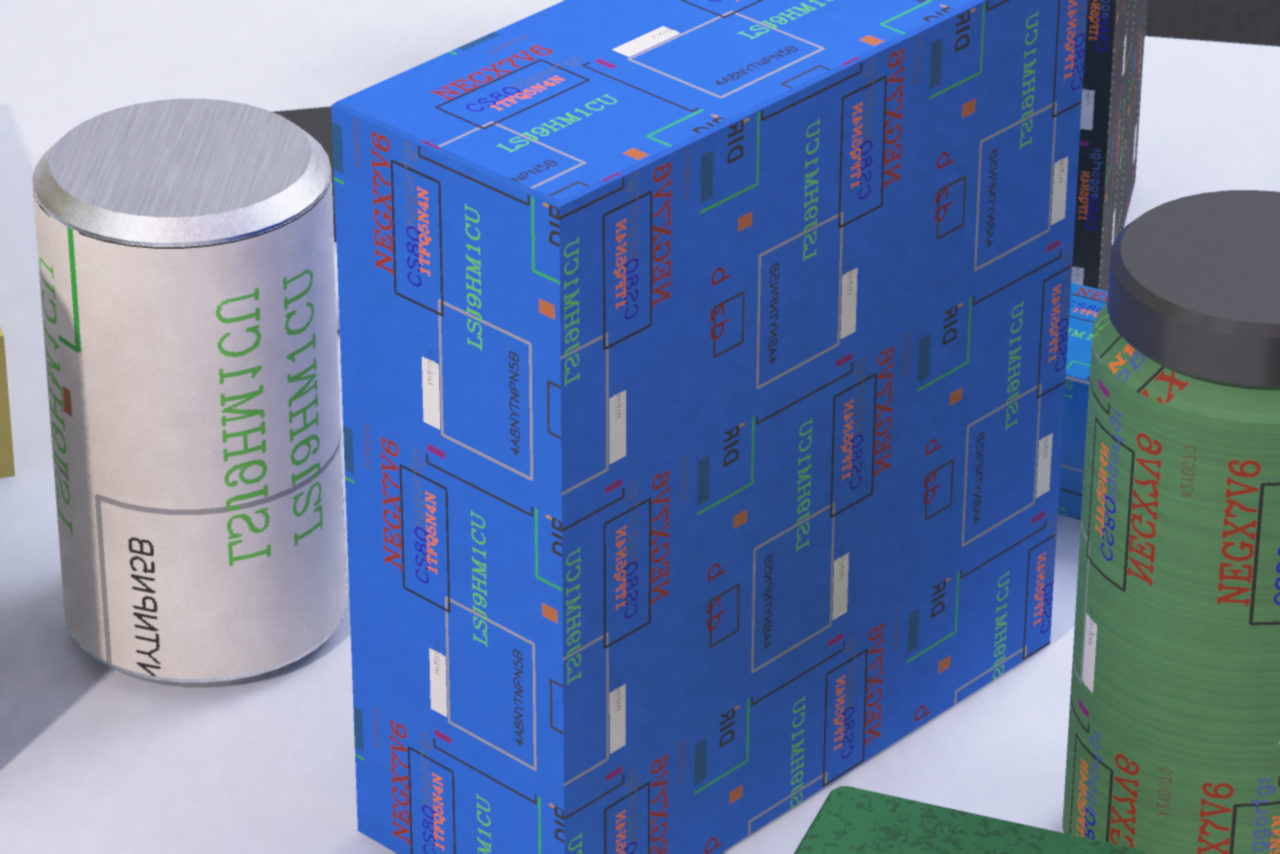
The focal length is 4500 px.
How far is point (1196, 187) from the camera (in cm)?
125.0
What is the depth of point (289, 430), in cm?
100.7
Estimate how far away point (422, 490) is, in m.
0.922
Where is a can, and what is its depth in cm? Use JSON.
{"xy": [193, 389], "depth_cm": 99.0}
